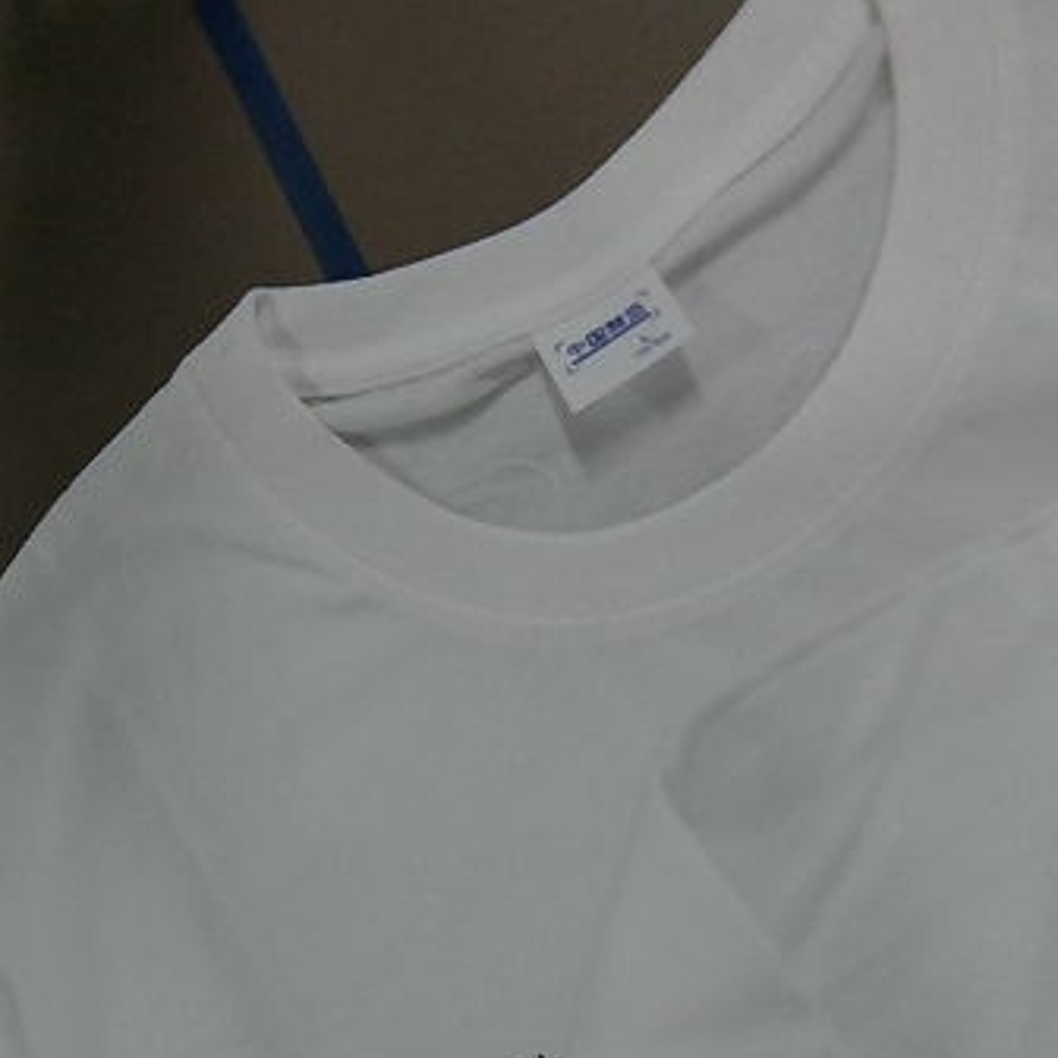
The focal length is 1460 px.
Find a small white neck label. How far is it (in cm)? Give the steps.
Location: (628, 325)
Opposite edges: (553, 376), (676, 300)
Size in pixels = √((676 - 553)² + (376 - 300)²) = 145 px
Physical size ≈ 3.1 cm
Depth = focal length × physical size / size in pixels = 1460 × 3.1 / 145 = 31.2 cm
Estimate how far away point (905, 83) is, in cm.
30.9
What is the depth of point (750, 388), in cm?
32.0
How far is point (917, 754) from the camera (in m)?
0.302
